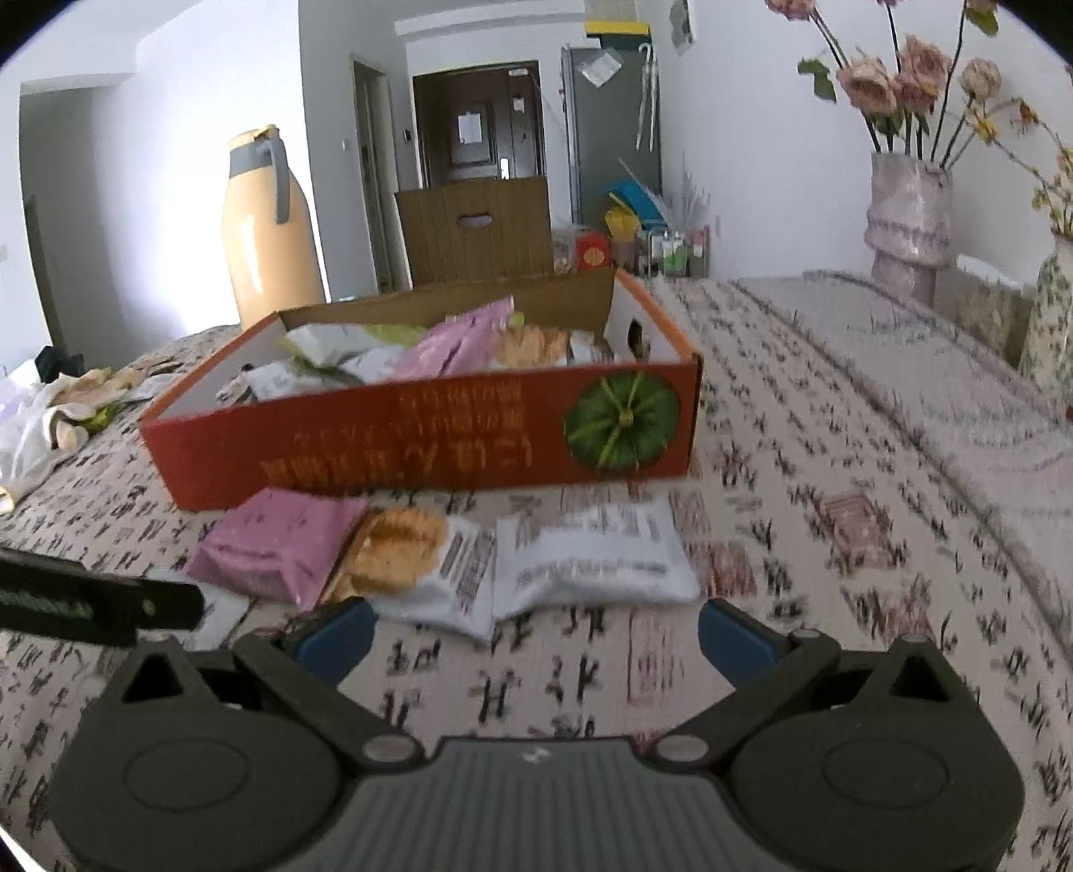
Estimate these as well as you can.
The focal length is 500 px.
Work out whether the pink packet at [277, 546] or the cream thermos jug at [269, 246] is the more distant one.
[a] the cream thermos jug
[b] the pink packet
a
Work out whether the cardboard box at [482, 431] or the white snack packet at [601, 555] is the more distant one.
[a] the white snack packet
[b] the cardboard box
b
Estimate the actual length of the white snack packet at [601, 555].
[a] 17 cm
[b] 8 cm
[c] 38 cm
b
